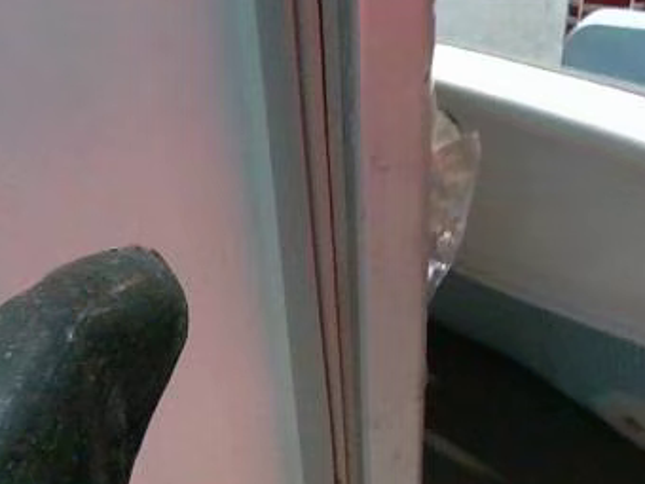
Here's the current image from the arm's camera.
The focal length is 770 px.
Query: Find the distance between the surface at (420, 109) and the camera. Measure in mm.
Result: Approximately 197 millimeters.
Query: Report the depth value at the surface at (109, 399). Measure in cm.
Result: Somewhere near 7.7 centimeters.
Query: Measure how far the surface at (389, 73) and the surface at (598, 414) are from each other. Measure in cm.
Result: I'd say 46.5 centimeters.
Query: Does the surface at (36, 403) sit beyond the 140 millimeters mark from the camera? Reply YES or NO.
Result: NO
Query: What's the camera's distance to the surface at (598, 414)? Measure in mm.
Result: The depth is 568 millimeters.
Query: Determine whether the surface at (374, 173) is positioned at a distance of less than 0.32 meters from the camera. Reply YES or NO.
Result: YES
